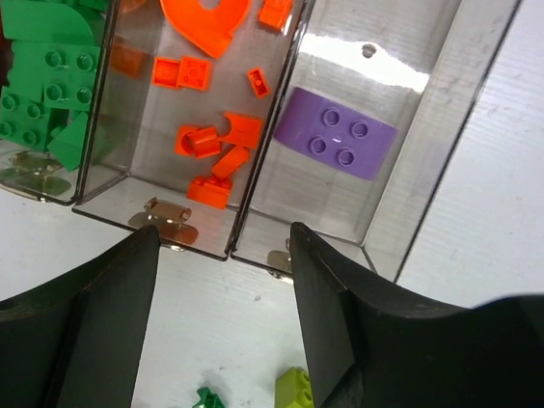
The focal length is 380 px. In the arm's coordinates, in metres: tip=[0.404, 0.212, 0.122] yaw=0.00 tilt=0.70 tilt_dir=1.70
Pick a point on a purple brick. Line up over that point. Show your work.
Purple brick: at (337, 132)
Where the gripper would land: (233, 212)
Offset right in the picture ≈ 0.051 m
Offset up in the picture ≈ 0.036 m
Picture right, in the arm's axes = (cos(yaw), sin(yaw)) = (cos(0.00), sin(0.00)) = (1.000, 0.000)
Picture up, in the arm's axes = (-sin(yaw), cos(yaw)) = (0.000, 1.000)
Move = offset right × picture right + offset up × picture up = 0.051 × (1.000, 0.000) + 0.036 × (0.000, 1.000) = (0.051, 0.036) m
Target = tip + move = (0.404, 0.212) + (0.051, 0.036) = (0.455, 0.248) m
Length of the move = √(0.051² + 0.036²) = 0.062 m
Lined up before moving (within 0.02 m)? 0.062 ≥ 0.02, so no
